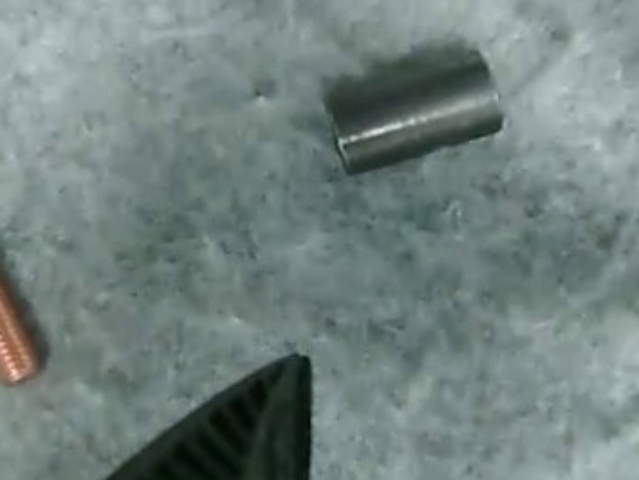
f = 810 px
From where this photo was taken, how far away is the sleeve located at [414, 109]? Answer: Maybe 16.2 cm.
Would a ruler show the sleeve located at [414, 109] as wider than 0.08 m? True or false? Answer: False.
